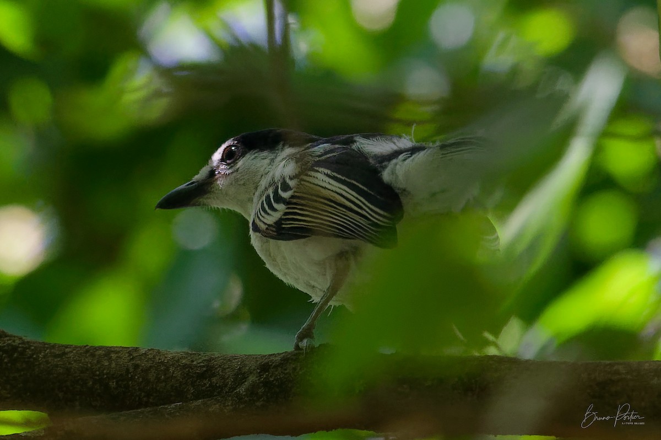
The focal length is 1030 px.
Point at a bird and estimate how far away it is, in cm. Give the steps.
Position in the image: (330, 199)
Opposite edges: (158, 208), (478, 181)
Span in pixels = √((478 - 158)² + (208 - 181)²) = 321 px
Actual span ≈ 10.5 cm
Depth = focal length × actual span / span in pixels = 1030 × 10.5 / 321 = 33.7 cm
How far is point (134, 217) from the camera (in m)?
0.310
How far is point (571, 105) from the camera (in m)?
0.197
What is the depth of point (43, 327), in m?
0.324
